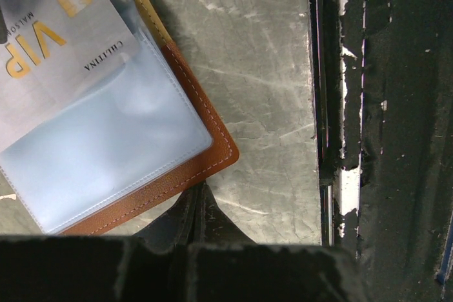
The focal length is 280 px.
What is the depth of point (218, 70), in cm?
12.5
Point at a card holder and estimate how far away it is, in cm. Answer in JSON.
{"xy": [139, 141], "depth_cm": 12.1}
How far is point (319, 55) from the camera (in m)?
0.121
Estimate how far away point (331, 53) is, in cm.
12.0
